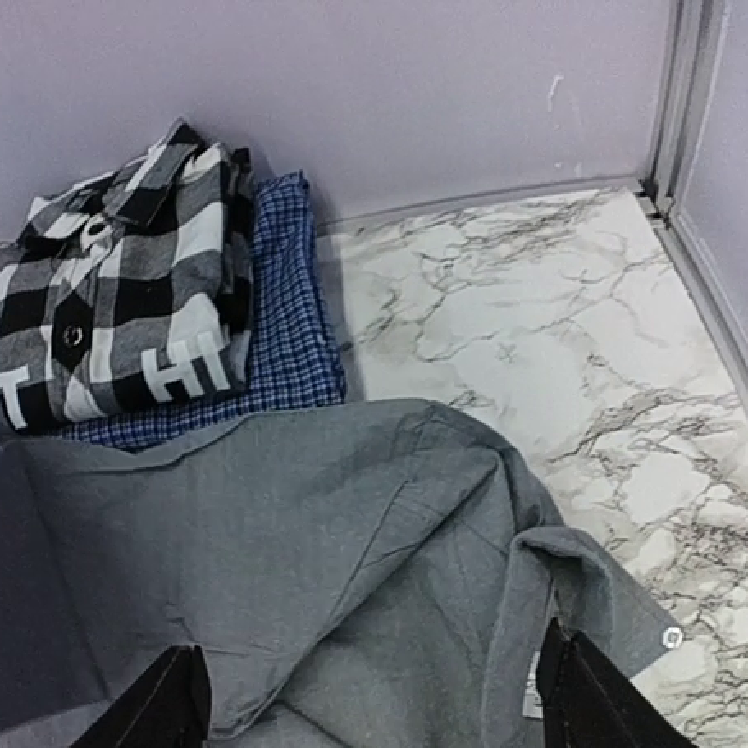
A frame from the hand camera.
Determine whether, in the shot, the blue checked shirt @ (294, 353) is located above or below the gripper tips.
above
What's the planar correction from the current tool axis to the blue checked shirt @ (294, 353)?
left 0.034 m and down 0.032 m
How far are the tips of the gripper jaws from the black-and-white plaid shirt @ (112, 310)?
approximately 0.273 m
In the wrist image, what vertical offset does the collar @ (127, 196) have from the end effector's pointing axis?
up 0.054 m
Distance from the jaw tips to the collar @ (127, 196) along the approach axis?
approximately 0.304 m
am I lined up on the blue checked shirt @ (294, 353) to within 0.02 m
no
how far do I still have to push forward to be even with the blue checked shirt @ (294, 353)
approximately 0.230 m
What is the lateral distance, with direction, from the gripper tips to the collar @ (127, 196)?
left 0.153 m
